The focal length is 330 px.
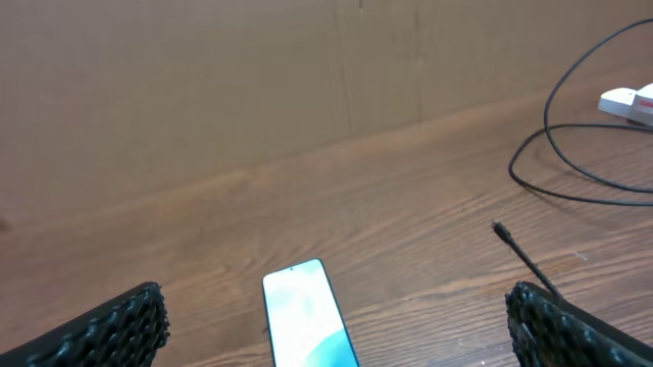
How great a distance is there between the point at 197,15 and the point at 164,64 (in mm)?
94

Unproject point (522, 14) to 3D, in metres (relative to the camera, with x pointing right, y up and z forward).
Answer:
(0.363, 0.315, 0.610)

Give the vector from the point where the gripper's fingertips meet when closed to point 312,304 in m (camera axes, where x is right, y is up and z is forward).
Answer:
(-0.015, -0.094, 0.256)

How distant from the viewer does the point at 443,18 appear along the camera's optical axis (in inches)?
23.01

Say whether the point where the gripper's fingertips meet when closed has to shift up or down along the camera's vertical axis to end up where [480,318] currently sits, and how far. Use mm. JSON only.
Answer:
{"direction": "down", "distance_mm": 95}

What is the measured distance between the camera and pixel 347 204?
1.610 feet

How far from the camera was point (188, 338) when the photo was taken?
35.3cm

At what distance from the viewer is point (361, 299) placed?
355 millimetres

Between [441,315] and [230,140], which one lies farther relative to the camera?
[230,140]

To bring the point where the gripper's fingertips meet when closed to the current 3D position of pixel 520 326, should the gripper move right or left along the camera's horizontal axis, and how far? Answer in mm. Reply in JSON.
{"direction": "right", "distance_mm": 53}

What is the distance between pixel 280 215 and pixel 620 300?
0.399m

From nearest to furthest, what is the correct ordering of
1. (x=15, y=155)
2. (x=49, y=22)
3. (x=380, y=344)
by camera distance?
(x=380, y=344) < (x=49, y=22) < (x=15, y=155)

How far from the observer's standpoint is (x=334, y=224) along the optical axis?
1.508ft

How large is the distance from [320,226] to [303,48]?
30.7 cm

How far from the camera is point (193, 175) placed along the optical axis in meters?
0.630

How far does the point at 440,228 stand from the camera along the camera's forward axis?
0.418 metres

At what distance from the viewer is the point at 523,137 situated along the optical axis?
0.556 meters

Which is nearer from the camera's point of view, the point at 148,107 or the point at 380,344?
the point at 380,344

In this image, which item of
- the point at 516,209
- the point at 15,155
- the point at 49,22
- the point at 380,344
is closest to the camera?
the point at 380,344

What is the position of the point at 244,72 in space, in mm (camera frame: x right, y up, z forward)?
(-141, 188, 560)

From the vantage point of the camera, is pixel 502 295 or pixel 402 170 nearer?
pixel 502 295

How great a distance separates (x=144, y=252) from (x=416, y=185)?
0.416 m

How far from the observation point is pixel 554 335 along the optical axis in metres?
0.077

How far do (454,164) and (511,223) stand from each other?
0.147 m

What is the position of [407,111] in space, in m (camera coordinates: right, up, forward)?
(0.159, 0.144, 0.659)

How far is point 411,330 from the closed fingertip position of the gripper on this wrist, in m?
0.259

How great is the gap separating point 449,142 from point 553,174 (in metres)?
0.170
